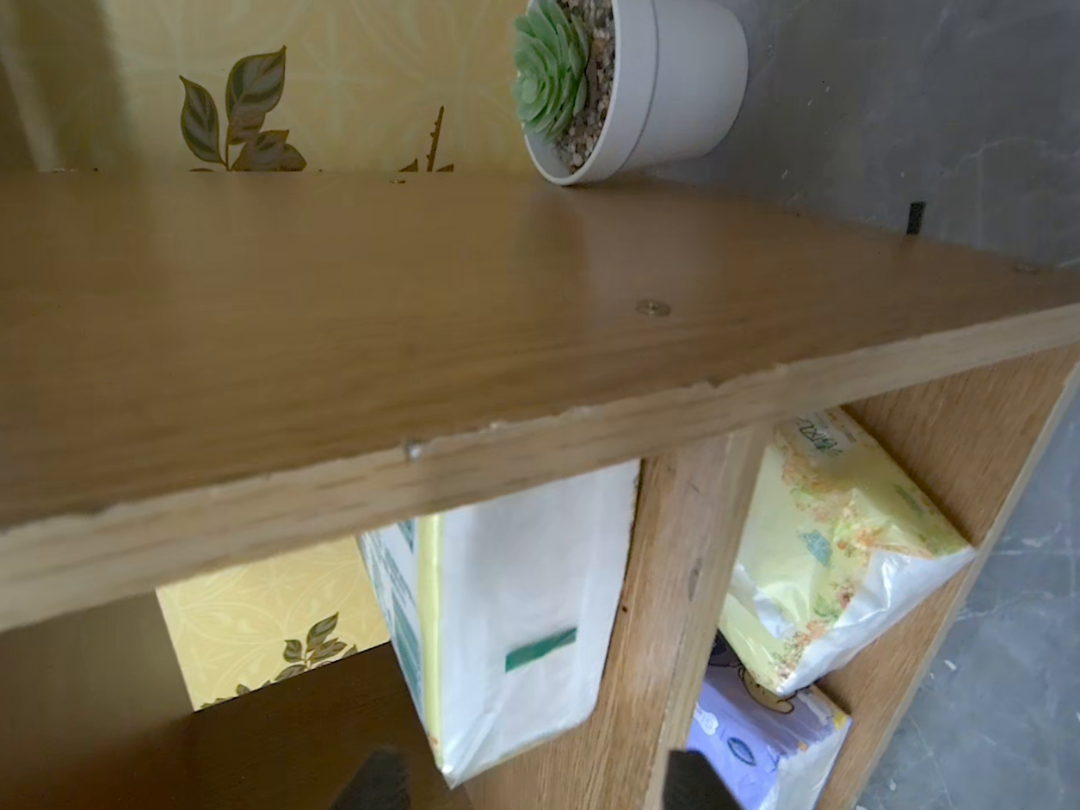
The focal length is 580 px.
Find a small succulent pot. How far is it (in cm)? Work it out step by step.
Pixel: (653, 104)
Endpoints: (519, 34), (722, 137)
Span in the image = sqrt((722 - 519)^2 + (137 - 34)^2) = 228 px
Actual span: about 11.3 cm
Depth = focal length * actual span / span in the image = 580 * 11.3 / 228 = 28.7 cm
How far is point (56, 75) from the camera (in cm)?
33.2
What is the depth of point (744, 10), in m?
0.287
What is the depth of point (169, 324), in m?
0.110
